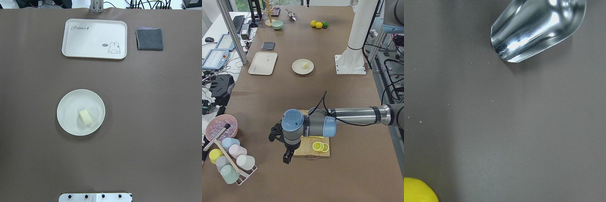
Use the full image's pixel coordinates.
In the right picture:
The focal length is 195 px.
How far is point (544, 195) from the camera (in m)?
0.335
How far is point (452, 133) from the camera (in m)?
0.316
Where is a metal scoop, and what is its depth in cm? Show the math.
Pixel: (539, 28)
Edges: (491, 31), (575, 31)
Size in pixels = 575 - 491 = 84 px
Physical size ≈ 12.7 cm
Distance from the camera = focal length * physical size / size in pixels = 195 * 12.7 / 84 = 29.5 cm
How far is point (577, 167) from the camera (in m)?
0.339
